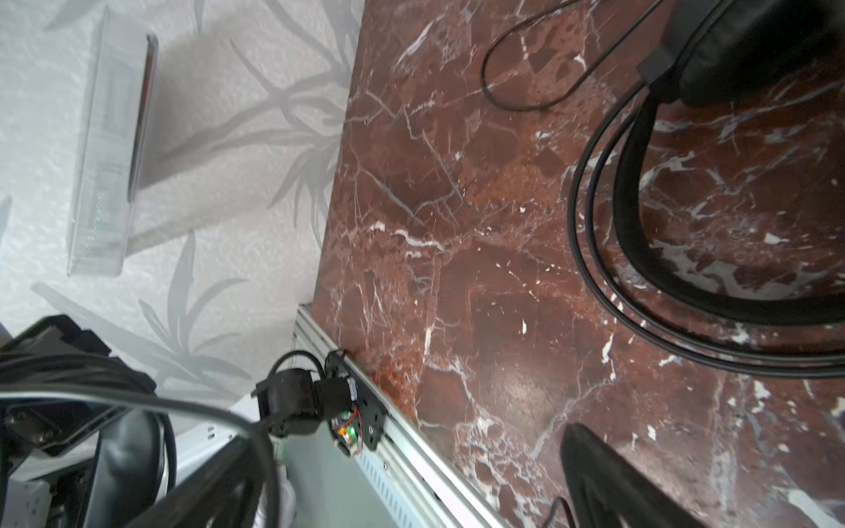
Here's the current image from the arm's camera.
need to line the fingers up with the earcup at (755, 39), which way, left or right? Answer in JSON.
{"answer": "right"}
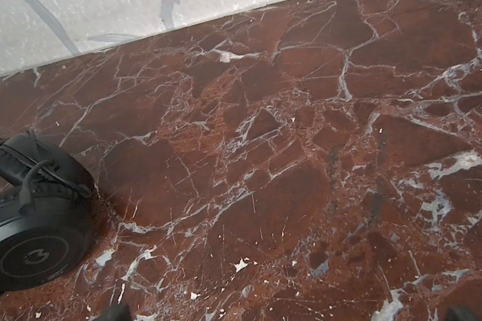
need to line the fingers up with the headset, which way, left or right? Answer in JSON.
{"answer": "left"}
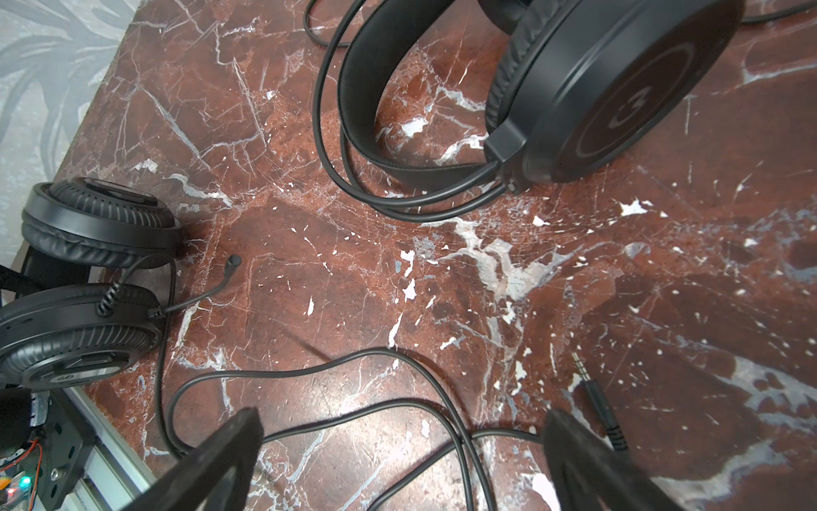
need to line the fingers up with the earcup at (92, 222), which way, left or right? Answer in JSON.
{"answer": "left"}
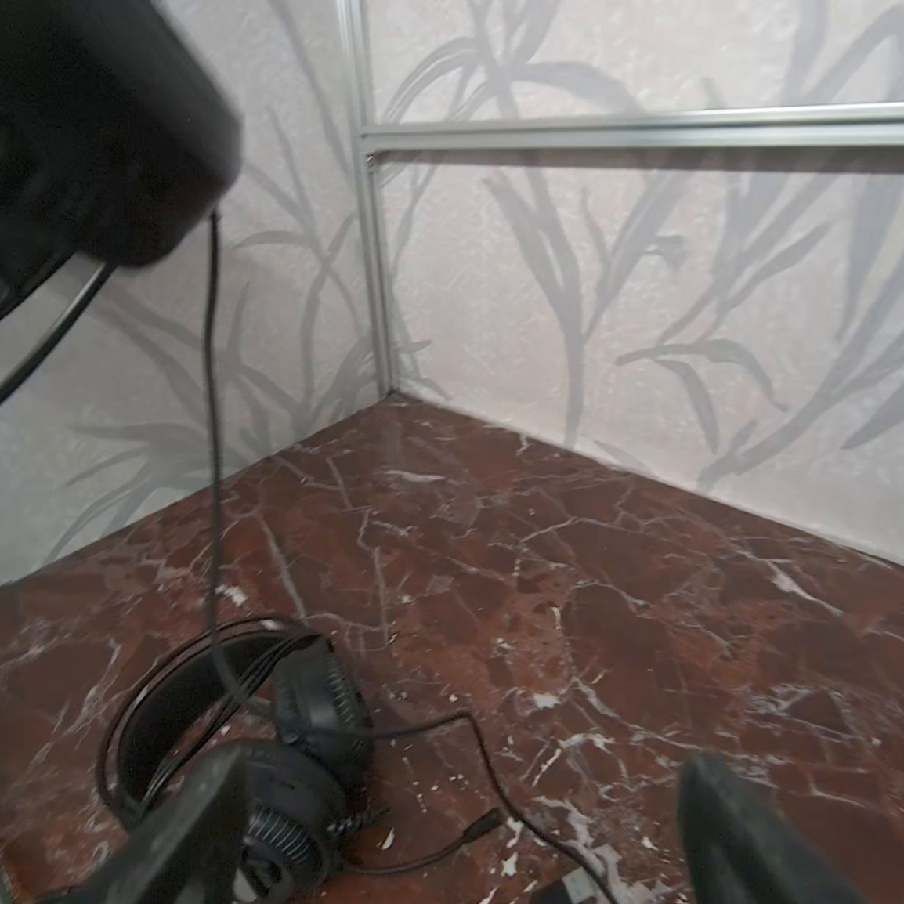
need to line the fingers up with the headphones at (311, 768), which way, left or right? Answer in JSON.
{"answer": "left"}
